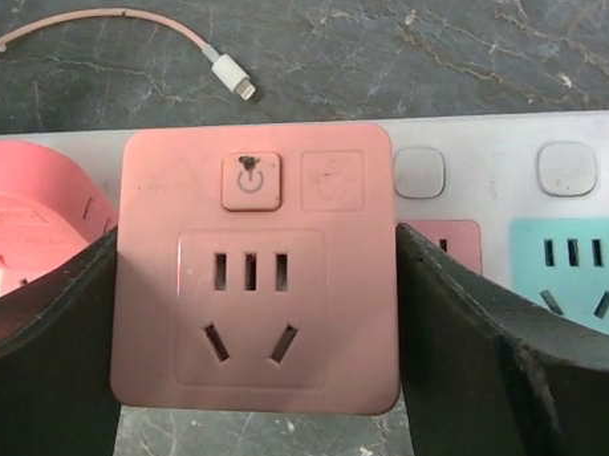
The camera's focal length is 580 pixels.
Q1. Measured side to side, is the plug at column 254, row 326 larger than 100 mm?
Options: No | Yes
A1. No

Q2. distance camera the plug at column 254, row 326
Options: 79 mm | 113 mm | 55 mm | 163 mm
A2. 113 mm

